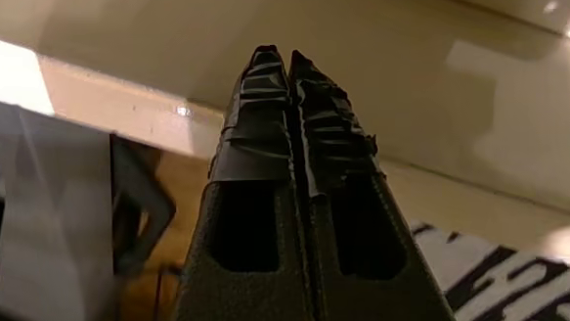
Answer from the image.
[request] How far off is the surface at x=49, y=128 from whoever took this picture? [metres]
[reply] 0.419
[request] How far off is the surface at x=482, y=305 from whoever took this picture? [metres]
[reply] 1.060
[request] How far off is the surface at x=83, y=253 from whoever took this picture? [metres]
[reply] 0.537
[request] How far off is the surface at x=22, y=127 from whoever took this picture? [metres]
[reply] 0.415
